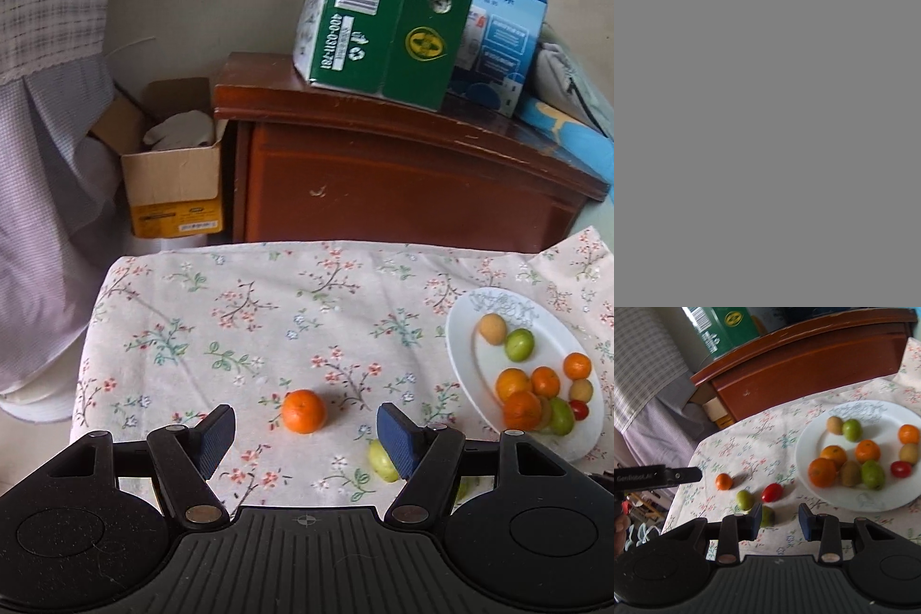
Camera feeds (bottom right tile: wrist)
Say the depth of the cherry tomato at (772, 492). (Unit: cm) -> 22.7
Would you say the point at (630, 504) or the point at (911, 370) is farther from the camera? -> point at (630, 504)
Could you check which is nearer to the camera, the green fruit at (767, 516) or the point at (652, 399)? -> green fruit at (767, 516)
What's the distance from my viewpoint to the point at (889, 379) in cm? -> 26.8
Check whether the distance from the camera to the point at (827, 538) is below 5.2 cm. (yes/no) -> no
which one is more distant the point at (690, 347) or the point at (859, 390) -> point at (690, 347)
